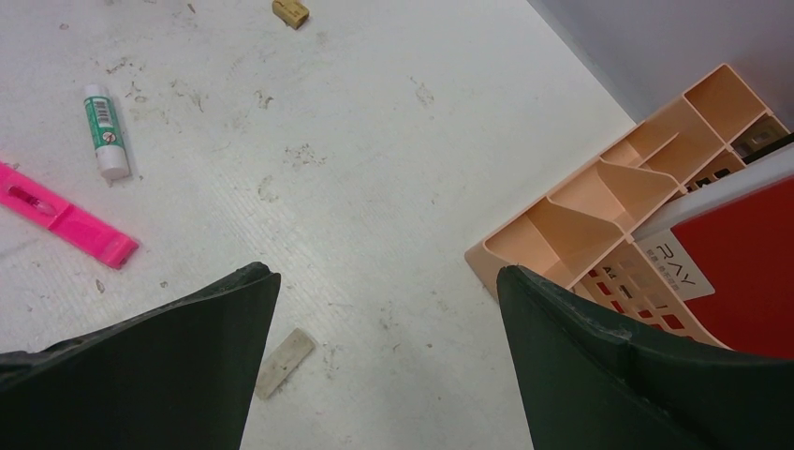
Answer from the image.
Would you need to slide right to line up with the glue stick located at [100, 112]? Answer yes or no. No.
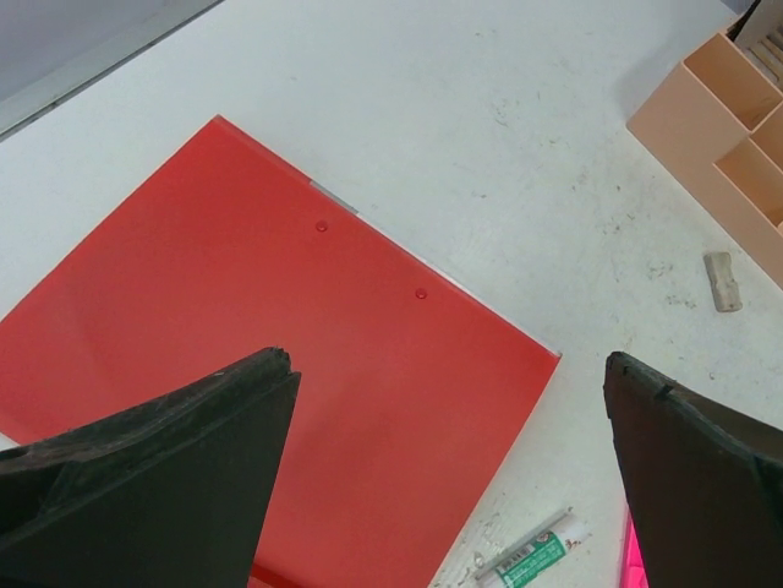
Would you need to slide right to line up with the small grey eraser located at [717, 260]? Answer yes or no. Yes.
